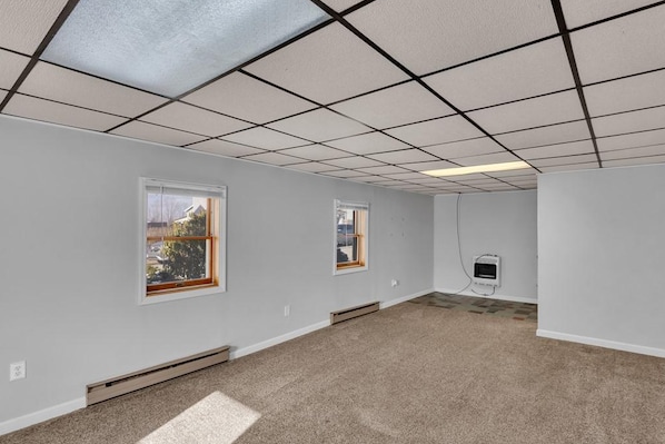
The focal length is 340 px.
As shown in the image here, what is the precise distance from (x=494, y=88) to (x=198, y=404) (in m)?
3.34

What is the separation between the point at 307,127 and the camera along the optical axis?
2781mm

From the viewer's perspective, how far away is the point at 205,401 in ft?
10.1

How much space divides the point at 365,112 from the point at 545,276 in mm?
4101

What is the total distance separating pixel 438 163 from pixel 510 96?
2.07m

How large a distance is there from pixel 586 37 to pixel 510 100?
70 cm

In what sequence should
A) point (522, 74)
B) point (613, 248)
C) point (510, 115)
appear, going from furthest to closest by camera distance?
point (613, 248), point (510, 115), point (522, 74)

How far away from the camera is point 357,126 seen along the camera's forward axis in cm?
273

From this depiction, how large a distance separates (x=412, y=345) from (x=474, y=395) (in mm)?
1375

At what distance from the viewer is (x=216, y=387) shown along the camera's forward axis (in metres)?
3.31

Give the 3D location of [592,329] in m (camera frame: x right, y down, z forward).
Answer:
(3.54, 1.47, 4.58)

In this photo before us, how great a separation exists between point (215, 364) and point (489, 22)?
3928 millimetres

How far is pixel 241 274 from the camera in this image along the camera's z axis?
417 cm

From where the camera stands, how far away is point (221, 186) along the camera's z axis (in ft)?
12.9

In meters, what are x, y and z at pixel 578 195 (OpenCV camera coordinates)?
(3.40, -0.37, 4.68)

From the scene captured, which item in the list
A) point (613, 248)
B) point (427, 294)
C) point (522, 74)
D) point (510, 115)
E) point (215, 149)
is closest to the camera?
point (522, 74)

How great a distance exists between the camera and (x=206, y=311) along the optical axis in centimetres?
382

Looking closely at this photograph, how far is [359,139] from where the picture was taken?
312cm

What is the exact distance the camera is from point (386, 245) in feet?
21.5

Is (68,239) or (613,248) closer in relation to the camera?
(68,239)

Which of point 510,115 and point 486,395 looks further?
point 486,395

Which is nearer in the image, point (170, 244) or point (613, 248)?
point (170, 244)

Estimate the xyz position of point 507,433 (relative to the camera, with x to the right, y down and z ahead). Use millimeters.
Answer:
(1335, 1611, 2561)
